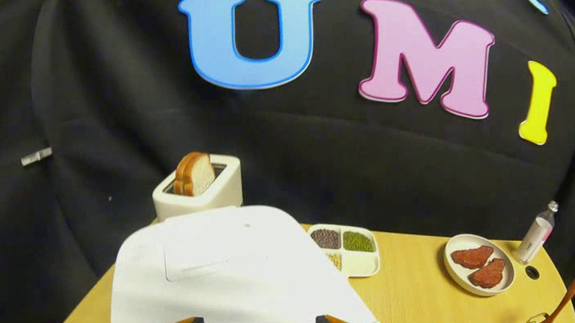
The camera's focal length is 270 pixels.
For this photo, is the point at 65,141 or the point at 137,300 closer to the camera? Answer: The point at 137,300
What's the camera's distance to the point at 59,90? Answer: About 504 mm
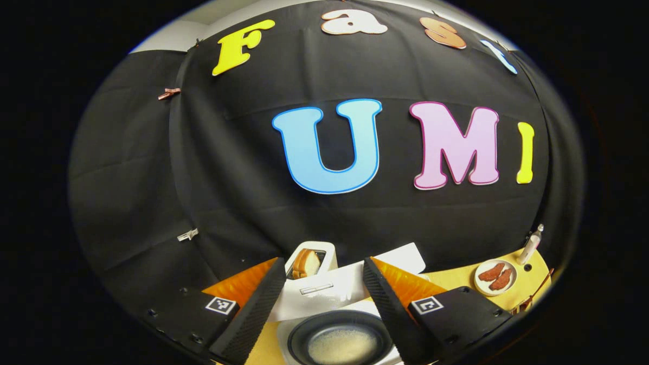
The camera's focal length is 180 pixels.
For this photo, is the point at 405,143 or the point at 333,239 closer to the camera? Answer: The point at 405,143
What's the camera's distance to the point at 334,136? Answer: About 481 mm
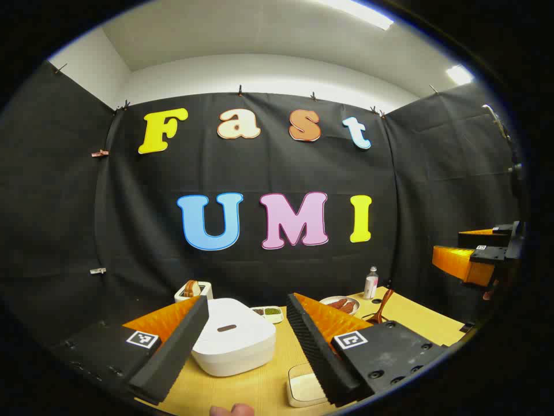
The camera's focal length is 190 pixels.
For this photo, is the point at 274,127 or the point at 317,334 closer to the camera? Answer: The point at 317,334
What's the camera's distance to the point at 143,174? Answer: About 767 mm
